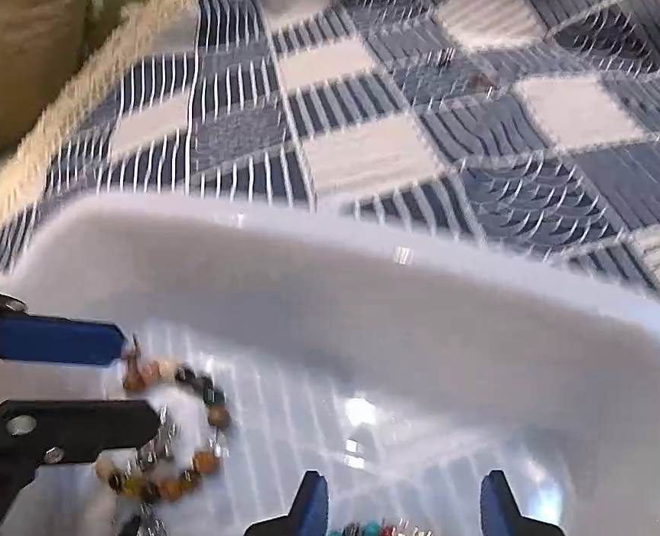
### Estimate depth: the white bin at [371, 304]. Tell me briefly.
Around 154 mm.

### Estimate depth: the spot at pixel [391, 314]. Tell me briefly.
Around 153 mm.

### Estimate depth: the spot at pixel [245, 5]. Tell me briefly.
Around 453 mm.

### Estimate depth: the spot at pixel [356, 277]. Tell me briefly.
Around 149 mm.

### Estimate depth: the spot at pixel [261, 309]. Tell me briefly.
Around 185 mm.

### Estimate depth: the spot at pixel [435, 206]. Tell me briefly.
Around 242 mm.

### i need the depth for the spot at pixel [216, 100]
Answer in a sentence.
It's about 367 mm away.

